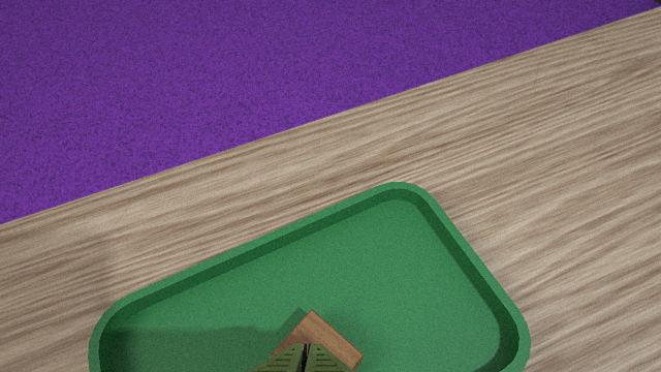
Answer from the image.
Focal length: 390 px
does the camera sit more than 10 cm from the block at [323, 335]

Yes

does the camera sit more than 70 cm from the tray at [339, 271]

No

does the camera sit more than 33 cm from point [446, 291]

No

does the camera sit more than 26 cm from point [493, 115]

Yes

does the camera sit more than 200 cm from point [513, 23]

No

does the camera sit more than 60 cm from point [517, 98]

No

